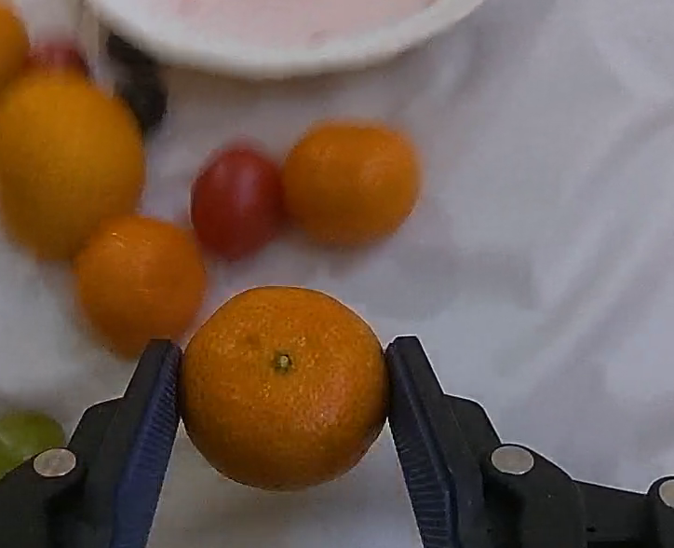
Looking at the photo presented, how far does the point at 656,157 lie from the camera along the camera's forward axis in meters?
0.19

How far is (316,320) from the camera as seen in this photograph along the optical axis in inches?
4.48

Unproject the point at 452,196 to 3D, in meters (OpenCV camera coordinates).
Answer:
(0.039, -0.026, 0.191)

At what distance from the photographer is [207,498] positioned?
16.3 centimetres

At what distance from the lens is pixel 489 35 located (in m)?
0.20

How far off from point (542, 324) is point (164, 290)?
0.384 feet

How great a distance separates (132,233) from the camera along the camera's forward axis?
169 millimetres

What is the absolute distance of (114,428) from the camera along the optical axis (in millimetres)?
86

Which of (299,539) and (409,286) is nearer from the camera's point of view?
(299,539)

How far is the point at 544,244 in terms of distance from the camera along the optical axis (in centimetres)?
18.1

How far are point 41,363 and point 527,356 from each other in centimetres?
16.1

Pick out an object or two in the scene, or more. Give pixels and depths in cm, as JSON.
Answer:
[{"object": "held mandarin", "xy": [284, 388], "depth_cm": 10.6}, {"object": "bowl", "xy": [158, 27], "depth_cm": 19.0}, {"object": "clustered fruit", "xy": [65, 162], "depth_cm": 16.2}]

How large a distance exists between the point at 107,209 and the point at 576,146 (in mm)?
160

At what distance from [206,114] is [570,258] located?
141 mm

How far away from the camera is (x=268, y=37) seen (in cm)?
20.3

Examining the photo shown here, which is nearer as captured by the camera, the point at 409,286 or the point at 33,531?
the point at 33,531

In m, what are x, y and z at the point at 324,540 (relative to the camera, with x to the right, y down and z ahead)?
(-0.002, 0.080, 0.160)
